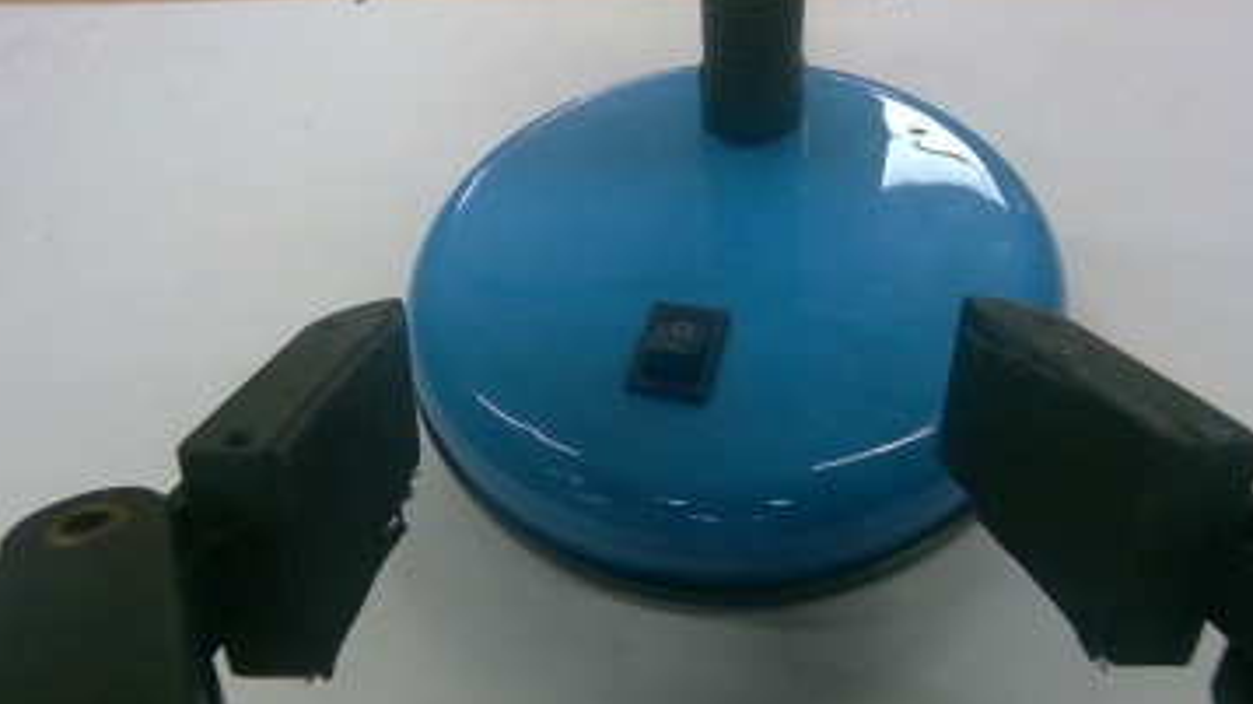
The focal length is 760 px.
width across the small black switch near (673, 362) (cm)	1.4
